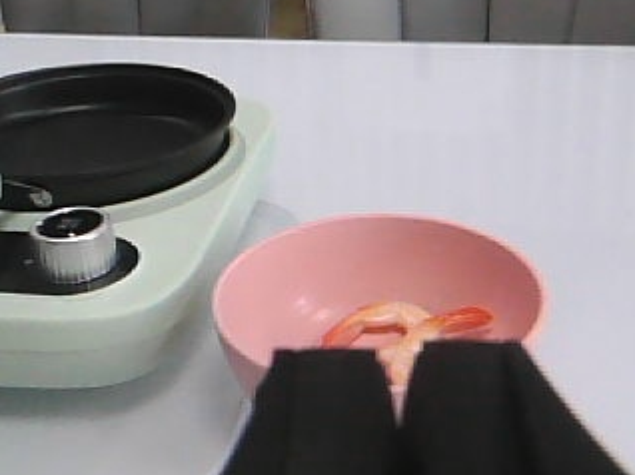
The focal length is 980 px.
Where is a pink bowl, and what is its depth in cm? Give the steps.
Pixel: (316, 272)
Edges: (217, 320), (529, 261)
Apparent size = √((529 - 217)² + (320 - 261)²) = 318 px
Physical size ≈ 13.3 cm
Distance = focal length · physical size / apparent size = 980 · 13.3 / 318 = 41.0 cm
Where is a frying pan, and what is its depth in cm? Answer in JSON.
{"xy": [90, 134], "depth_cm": 55.4}
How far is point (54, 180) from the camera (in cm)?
45.2
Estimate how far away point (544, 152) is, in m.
0.676
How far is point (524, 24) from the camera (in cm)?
133.8
